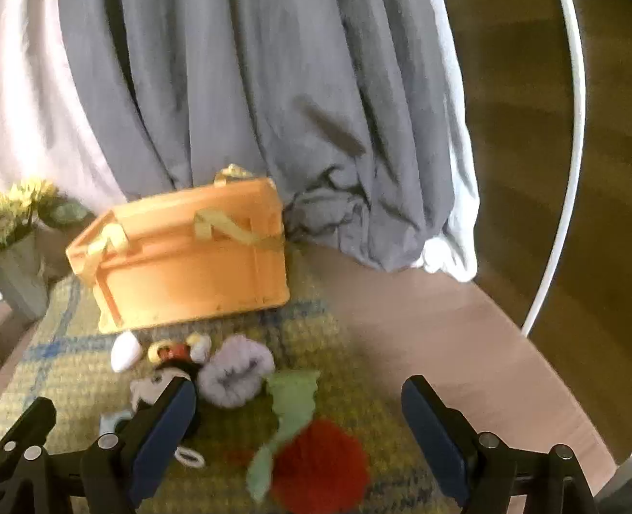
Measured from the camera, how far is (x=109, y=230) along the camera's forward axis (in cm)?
28.9

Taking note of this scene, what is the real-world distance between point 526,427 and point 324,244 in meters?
0.466

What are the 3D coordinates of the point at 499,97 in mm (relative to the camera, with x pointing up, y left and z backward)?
(241, -267, -329)

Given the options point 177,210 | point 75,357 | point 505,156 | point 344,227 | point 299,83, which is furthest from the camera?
point 344,227

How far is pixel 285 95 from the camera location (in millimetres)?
448

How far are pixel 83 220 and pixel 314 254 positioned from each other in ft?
1.562

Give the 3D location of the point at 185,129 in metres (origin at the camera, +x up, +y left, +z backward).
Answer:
(0.243, 0.234, -0.481)

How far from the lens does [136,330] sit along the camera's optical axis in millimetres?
355

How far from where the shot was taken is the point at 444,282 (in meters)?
0.469

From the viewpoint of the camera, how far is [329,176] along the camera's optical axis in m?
0.575

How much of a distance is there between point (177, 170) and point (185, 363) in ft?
1.311

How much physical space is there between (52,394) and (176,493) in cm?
23.2

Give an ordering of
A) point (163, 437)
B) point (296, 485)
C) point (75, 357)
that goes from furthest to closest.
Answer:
point (75, 357) → point (296, 485) → point (163, 437)

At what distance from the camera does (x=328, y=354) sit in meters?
0.324

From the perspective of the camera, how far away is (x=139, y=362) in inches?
12.00

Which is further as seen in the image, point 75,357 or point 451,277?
point 451,277

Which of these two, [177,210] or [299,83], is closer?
[299,83]

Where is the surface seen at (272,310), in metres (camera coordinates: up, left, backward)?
(-0.073, 0.059, -0.398)

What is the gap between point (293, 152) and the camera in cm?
53.9

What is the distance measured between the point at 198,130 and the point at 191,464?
49.2cm

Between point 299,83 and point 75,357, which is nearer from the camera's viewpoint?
point 75,357

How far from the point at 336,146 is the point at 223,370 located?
43.0 centimetres

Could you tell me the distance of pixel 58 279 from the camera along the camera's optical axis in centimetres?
44.0
